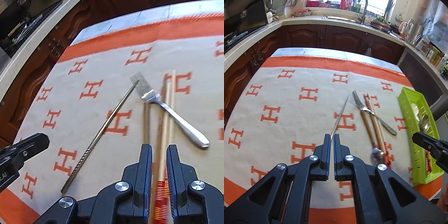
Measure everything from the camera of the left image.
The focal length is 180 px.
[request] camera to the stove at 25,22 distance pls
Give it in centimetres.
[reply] Looks like 75.3 centimetres.
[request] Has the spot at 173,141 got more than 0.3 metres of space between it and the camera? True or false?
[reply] false
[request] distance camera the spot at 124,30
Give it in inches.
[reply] Depth: 17.8 inches.
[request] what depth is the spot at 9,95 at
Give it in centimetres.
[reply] About 53.2 centimetres from the camera.
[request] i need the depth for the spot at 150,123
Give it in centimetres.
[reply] That's 25.2 centimetres.
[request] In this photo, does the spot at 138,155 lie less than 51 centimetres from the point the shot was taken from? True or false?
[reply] true
